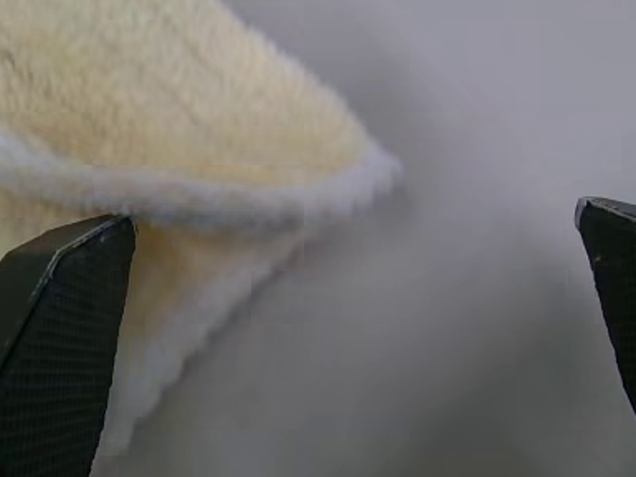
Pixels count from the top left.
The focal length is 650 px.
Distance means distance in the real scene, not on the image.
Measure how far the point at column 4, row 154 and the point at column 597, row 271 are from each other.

Around 87 mm, point to point.

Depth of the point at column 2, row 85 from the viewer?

The camera is 91 mm from the point at column 2, row 85.

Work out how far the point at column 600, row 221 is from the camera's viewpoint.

The depth is 97 mm.

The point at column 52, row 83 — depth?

About 95 mm from the camera.

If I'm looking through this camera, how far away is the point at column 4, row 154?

Looks like 89 mm.

